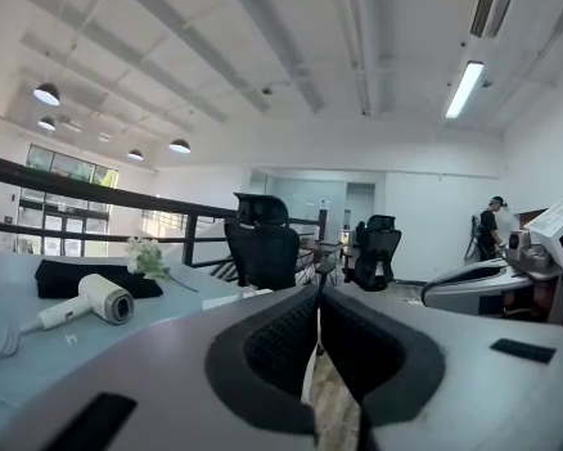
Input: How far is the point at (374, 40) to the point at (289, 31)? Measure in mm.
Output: roughly 1270 mm
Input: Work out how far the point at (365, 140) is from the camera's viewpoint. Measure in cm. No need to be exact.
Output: roughly 348 cm
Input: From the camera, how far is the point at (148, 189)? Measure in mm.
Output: roughly 6510 mm
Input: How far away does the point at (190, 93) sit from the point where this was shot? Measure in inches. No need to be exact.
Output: roughly 160 in
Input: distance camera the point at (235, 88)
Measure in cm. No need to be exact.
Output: roughly 357 cm
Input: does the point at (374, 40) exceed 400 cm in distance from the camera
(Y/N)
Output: N
